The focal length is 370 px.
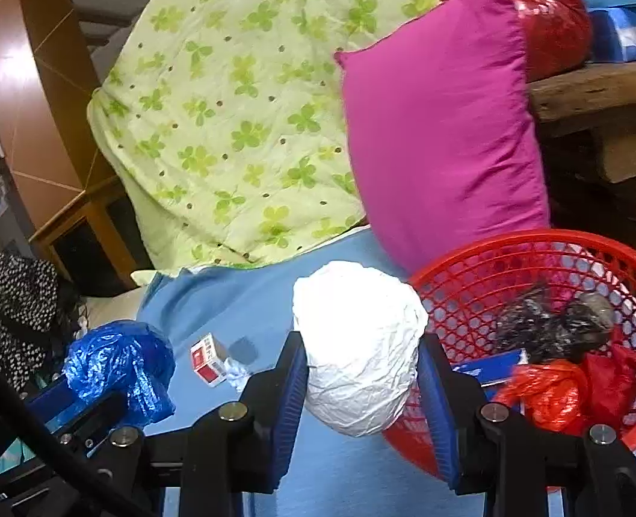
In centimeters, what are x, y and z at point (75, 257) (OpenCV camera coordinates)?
(-94.4, 0.8, 121.1)

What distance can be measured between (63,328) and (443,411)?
1212 millimetres

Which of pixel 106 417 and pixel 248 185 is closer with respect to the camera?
pixel 106 417

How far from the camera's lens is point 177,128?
113.1 centimetres

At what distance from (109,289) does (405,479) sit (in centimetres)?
128.4

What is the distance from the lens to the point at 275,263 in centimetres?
97.0

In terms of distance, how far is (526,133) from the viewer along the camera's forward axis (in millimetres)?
295

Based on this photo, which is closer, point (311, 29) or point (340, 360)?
point (340, 360)

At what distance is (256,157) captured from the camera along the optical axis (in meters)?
1.12

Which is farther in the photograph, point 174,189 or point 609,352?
point 174,189

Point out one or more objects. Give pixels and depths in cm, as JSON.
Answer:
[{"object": "balled white plastic bag", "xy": [359, 349], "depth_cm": 10.5}, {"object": "small red-and-white box", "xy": [209, 359], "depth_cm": 55.4}]

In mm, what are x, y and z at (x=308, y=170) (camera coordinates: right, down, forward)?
(-30, -255, 1059)

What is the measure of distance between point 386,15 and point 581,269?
0.60 metres

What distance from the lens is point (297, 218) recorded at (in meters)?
1.04

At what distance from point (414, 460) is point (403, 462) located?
0.15m

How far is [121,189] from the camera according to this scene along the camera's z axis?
1.26 meters

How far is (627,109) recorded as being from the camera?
0.31 metres

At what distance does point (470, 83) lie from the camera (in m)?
0.28
